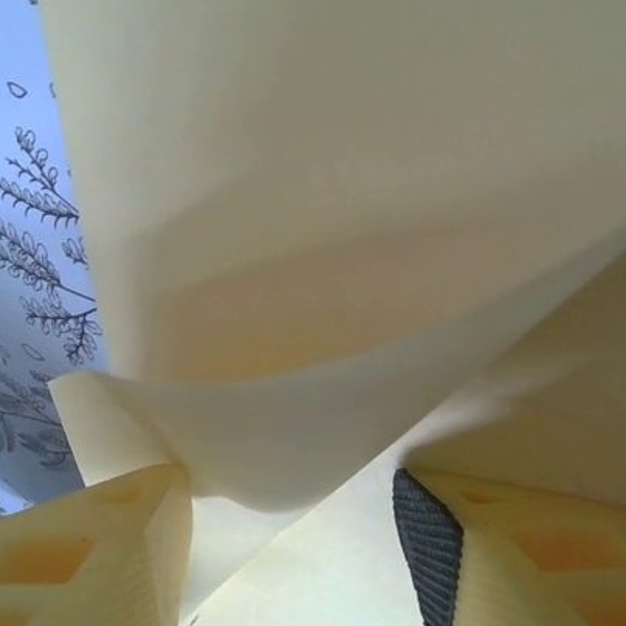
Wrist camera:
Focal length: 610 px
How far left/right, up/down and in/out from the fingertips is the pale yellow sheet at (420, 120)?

1.1 cm right, then 5.8 cm up, then 0.6 cm back

